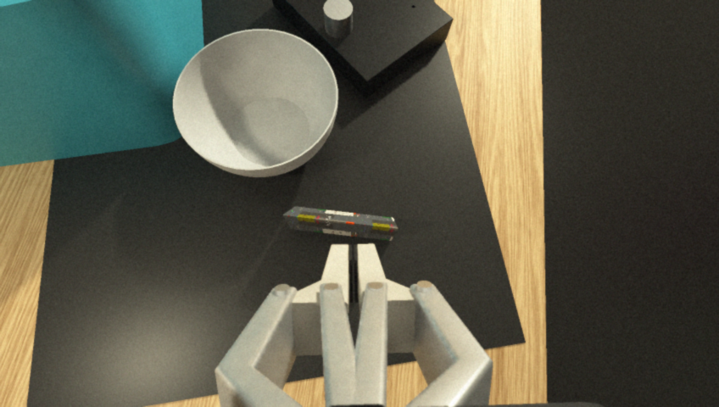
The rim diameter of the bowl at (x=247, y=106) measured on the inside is 0.146 m.
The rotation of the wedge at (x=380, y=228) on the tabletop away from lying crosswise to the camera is 6 deg.
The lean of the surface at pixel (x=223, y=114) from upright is 41 deg.
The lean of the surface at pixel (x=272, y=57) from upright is 23 deg.
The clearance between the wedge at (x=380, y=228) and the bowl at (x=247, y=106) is 0.035 m.
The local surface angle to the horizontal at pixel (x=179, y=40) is 90 deg.
